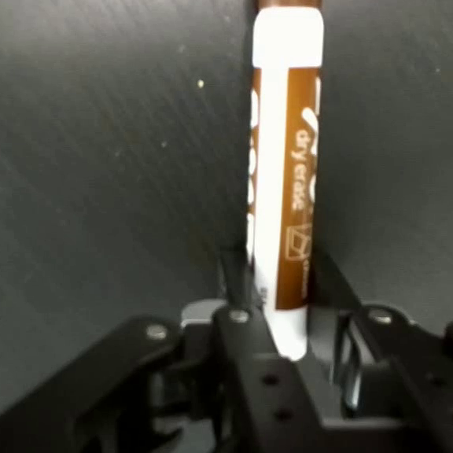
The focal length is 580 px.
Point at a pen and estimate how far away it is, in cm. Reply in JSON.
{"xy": [288, 28], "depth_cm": 13.9}
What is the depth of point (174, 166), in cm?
16.2
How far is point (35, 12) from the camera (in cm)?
15.1
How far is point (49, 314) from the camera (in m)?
0.174
